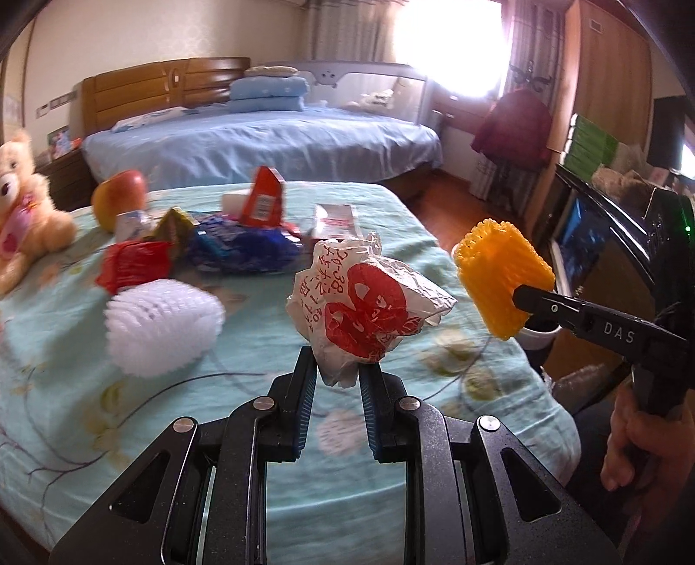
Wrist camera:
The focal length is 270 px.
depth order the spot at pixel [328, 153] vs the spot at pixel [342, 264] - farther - The spot at pixel [328, 153]
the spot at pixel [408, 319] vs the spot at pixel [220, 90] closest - The spot at pixel [408, 319]
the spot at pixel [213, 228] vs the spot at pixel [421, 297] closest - The spot at pixel [421, 297]
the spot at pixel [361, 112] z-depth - 1707 millimetres
